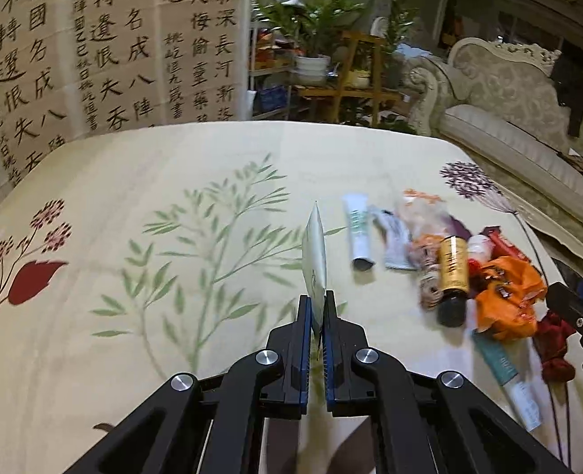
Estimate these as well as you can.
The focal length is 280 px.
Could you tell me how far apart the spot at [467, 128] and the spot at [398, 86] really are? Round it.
19 inches.
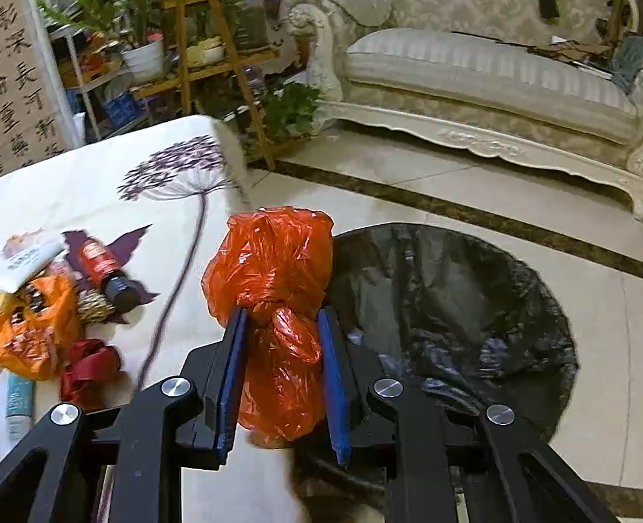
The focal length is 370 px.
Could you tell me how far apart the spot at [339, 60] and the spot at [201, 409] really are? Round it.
64 inches.
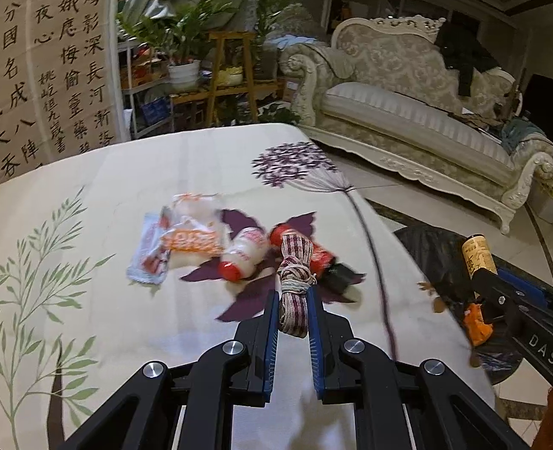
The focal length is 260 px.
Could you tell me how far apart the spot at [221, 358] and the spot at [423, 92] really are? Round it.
84 inches.
